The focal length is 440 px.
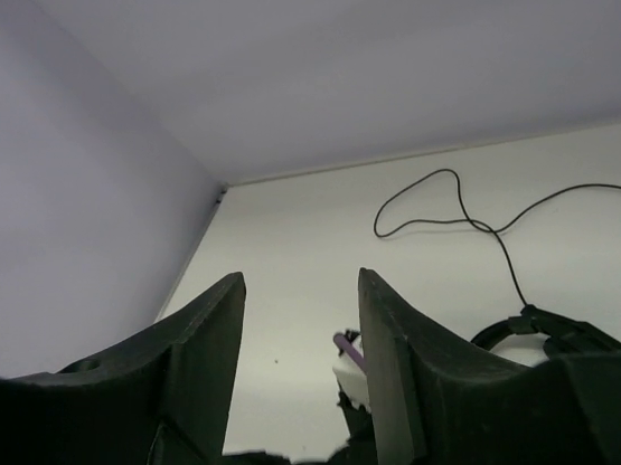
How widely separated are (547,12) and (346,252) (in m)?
0.438

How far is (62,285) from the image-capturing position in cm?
82.3

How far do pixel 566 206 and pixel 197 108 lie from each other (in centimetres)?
70.4

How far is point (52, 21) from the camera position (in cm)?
81.9

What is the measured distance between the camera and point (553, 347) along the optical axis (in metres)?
0.445

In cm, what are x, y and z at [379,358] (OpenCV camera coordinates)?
(1.7, 3.0, 10.6)

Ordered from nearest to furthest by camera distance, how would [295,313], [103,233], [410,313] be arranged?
[410,313] → [295,313] → [103,233]

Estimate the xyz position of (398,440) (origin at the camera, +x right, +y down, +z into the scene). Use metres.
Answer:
(0.017, 0.039, 0.083)

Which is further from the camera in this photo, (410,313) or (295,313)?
(295,313)

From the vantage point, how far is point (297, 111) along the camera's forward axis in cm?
83.1

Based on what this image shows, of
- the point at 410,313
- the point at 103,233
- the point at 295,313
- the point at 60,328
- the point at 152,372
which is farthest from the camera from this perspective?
the point at 103,233

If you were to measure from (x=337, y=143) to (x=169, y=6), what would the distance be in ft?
1.247

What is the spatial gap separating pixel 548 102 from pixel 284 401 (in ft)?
1.899

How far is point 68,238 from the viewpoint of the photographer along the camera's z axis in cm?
83.3

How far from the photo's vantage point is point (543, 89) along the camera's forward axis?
623 mm

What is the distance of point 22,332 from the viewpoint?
772 millimetres

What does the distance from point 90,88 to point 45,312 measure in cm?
43.6

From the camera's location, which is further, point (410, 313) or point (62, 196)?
point (62, 196)

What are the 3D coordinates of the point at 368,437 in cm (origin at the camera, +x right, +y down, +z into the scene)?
(4.5, 15.8, 34.2)

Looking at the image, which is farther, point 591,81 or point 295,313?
point 295,313

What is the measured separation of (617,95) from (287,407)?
0.628 metres

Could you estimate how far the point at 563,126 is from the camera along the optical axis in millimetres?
662

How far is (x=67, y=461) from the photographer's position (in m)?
0.053
